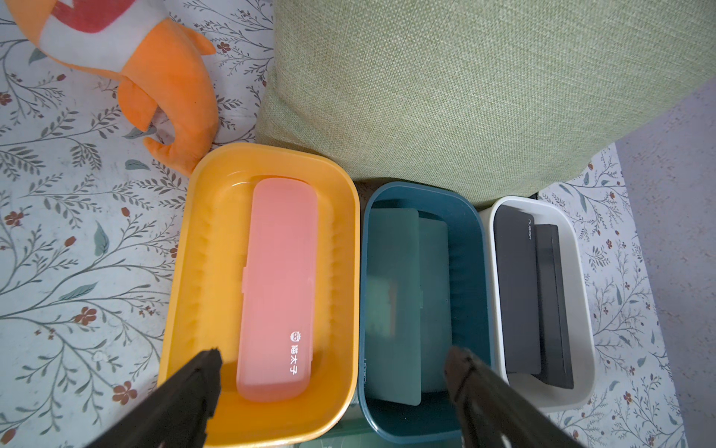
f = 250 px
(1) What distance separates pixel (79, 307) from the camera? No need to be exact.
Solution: 0.23 m
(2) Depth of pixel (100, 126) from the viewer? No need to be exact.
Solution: 0.26 m
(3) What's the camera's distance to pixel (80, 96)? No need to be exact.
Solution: 0.26 m
